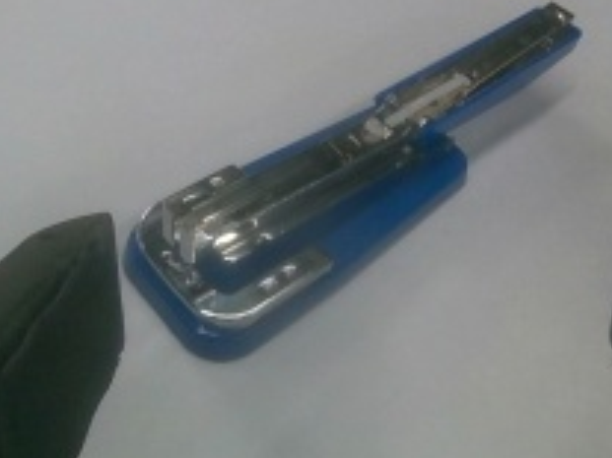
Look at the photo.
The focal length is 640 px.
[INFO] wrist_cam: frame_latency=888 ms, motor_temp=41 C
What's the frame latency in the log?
888 ms
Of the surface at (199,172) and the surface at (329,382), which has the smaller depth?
The surface at (329,382)
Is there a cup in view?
No, there isn't.
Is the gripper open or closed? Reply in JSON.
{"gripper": "open"}
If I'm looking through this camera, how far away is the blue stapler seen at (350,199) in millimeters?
221 millimeters
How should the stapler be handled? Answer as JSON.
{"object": "stapler", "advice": "Grip the base firmly across its narrow width and keep clear of the hinged parts, which may swing."}
